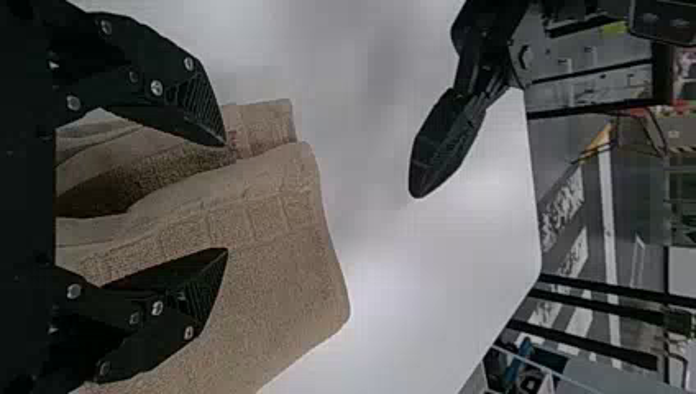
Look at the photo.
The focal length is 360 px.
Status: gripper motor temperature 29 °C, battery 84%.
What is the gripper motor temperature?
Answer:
The gripper motor temperature is 29 °C.
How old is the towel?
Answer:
Can't tell from the photo.
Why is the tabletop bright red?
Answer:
It isn't red; it's white or light grey.
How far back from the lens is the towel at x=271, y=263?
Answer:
28.9 cm, roughly.
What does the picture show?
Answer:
Black gripper jaws are around a folded tan towel on a pale tabletop, with another black gripper nearby and a cluttered work area beyond.
